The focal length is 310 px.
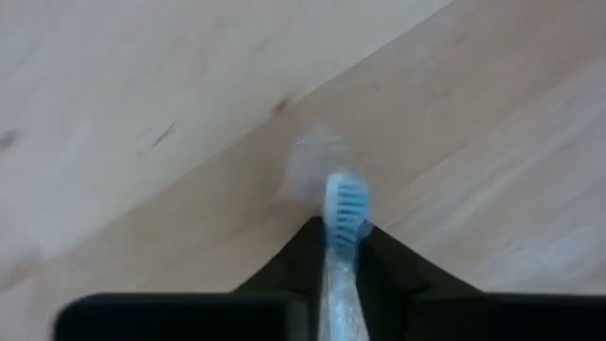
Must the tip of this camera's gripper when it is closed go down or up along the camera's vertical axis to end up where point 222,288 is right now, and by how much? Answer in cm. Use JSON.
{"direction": "down", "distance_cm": 2.1}

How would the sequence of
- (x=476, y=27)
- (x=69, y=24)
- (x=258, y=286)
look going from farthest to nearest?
(x=476, y=27)
(x=69, y=24)
(x=258, y=286)

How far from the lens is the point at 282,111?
0.333 ft

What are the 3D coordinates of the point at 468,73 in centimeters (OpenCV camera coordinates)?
(5.9, -3.6, 11.1)

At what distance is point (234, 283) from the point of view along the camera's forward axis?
0.11m

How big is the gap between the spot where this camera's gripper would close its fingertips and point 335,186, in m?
0.01

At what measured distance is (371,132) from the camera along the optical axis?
4.23 inches

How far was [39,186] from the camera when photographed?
92mm

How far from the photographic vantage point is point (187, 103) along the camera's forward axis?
0.315 ft

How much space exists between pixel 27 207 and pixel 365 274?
4.04 inches

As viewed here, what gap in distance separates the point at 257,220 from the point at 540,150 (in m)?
0.11

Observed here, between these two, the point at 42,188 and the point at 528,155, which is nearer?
the point at 42,188

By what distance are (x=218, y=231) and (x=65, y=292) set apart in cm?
5.2

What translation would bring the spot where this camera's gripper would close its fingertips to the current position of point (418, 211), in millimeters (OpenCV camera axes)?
(32, -5, 5)

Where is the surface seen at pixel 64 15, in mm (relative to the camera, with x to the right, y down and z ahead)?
(-69, -45, 87)

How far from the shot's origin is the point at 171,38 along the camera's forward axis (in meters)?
0.09

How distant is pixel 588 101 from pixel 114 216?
180mm

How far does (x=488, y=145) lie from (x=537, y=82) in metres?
0.03

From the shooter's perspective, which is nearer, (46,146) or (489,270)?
(46,146)

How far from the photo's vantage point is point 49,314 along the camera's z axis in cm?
9.8

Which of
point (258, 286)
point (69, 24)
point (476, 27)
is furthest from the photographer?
point (476, 27)

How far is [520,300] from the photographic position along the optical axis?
35mm

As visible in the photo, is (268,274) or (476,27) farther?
(476,27)

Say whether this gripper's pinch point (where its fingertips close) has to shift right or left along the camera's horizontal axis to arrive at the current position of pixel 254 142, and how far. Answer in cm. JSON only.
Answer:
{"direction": "left", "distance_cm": 2.7}

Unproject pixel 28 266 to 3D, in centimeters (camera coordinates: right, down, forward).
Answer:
(-8.6, 2.9, 9.5)

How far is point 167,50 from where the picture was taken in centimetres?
9.3

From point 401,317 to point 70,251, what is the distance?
100mm
